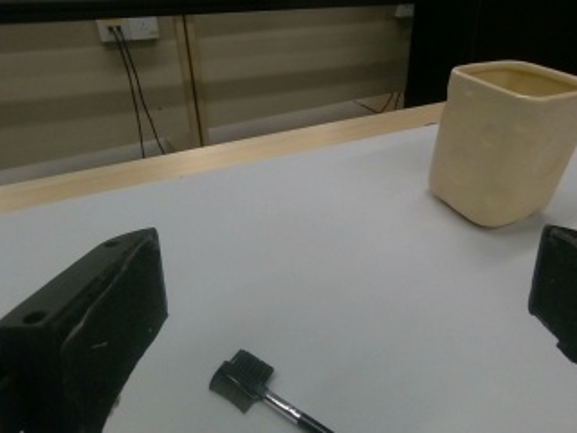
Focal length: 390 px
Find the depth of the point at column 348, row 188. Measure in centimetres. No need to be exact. About 36 cm.
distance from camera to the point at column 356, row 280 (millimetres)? About 261 mm.
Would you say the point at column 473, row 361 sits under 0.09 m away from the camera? No.
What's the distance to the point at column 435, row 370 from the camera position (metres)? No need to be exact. About 0.21 m.
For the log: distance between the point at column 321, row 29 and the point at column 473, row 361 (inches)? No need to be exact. About 62 in.
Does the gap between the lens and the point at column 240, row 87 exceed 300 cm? No.
